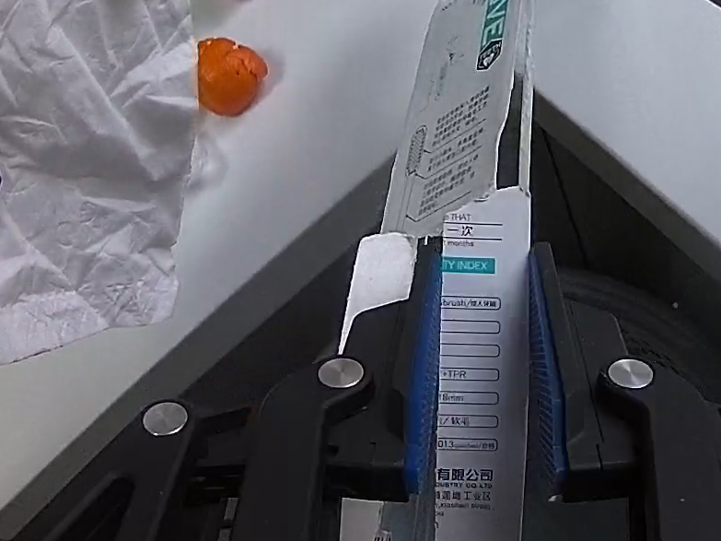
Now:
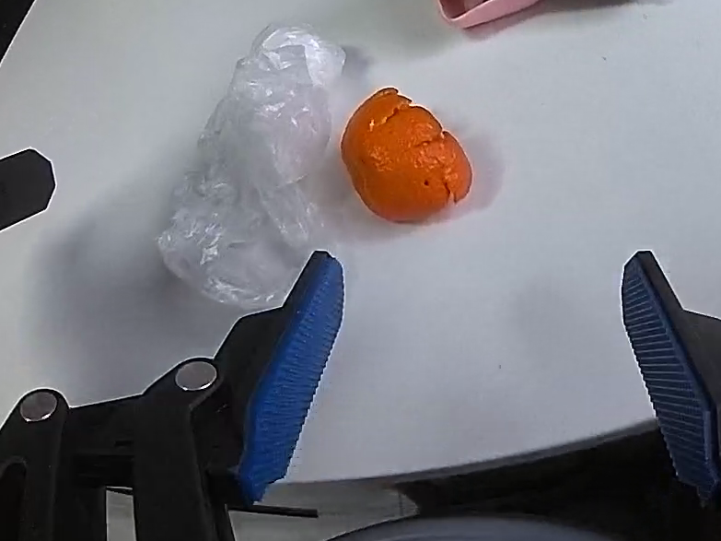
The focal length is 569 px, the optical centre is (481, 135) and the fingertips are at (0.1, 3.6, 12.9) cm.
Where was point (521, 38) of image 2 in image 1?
out of view
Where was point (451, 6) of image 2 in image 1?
out of view
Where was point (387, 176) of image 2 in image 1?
[214, 80]
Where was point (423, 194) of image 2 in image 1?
[238, 82]
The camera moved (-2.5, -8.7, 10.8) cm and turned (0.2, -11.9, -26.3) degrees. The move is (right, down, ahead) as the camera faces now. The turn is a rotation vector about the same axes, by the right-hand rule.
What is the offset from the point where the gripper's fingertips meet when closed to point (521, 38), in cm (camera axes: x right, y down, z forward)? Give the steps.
In image 1: out of view, so can't triangulate
Depth: about 25.7 cm
Right of the camera = (x - centre x) * depth / focal length = (521 - 481) * 25.7 / 569 = 1.8 cm
Down from the camera = (y - centre y) * depth / focal length = (38 - 135) * 25.7 / 569 = -4.4 cm
From the fingertips = (right, down, depth) - fingertips = (1.8, -4.4, 25.7) - (0.1, 3.6, 12.9) = (1.7, -8.0, 12.8) cm
Between the fingers? no
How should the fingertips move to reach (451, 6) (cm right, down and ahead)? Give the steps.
In image 1: out of view, so can't triangulate
Depth: about 24.8 cm
Right of the camera = (x - centre x) * depth / focal length = (451 - 481) * 24.8 / 569 = -1.3 cm
Down from the camera = (y - centre y) * depth / focal length = (6 - 135) * 24.8 / 569 = -5.6 cm
From the fingertips = (right, down, depth) - fingertips = (-1.3, -5.6, 24.8) - (0.1, 3.6, 12.9) = (-1.4, -9.2, 11.9) cm
Between the fingers? no
